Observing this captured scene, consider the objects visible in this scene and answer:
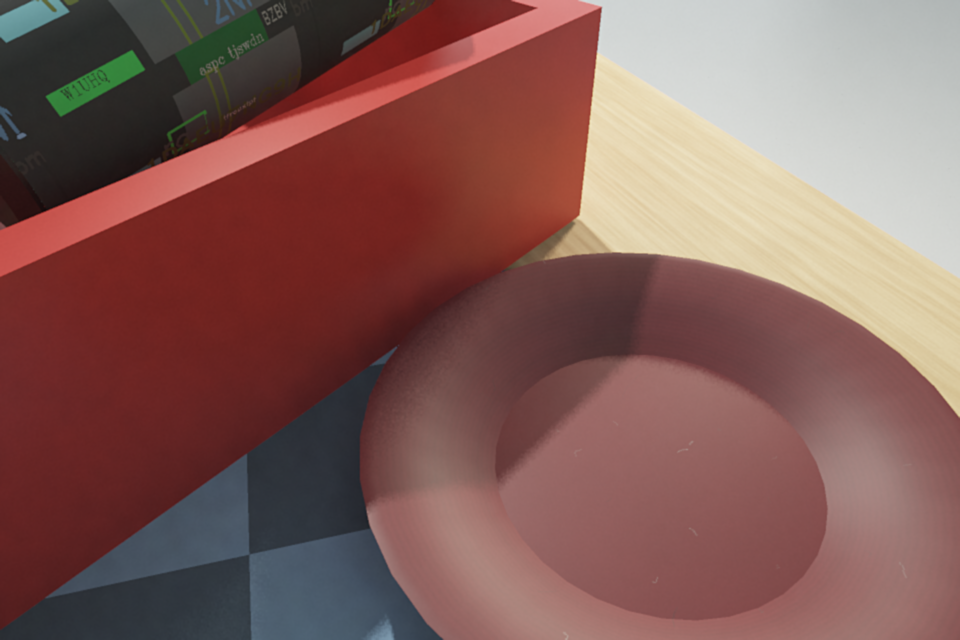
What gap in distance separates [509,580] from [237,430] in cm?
7.8

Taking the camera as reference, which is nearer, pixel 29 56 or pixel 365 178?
pixel 29 56

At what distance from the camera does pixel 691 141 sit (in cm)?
32.3

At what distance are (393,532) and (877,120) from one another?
218.9cm

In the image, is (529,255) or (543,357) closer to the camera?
(543,357)

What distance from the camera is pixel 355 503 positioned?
17.9 cm

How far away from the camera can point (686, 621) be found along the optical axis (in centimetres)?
15.2

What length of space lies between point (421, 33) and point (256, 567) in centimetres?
18.7

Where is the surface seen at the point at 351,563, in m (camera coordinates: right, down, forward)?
(-0.029, 0.055, 0.167)

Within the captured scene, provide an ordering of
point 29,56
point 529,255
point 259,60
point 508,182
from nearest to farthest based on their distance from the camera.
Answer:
point 29,56 < point 259,60 < point 508,182 < point 529,255

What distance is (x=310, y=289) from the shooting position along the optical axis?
0.18 metres

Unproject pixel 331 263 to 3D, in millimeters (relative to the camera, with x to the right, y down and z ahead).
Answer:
(-37, -14, 184)

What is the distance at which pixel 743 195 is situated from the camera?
0.29 m

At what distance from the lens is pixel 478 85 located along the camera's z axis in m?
0.20

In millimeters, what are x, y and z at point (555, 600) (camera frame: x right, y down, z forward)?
(15, 57, 152)

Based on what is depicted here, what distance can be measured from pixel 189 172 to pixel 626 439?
12.0 cm

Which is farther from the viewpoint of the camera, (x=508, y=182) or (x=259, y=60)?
(x=508, y=182)

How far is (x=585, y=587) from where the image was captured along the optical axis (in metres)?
0.16

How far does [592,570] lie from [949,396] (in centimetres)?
12.2

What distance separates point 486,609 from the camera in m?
0.14

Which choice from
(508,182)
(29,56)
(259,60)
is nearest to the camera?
(29,56)

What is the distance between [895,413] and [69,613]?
0.20m

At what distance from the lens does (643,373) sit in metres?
0.21
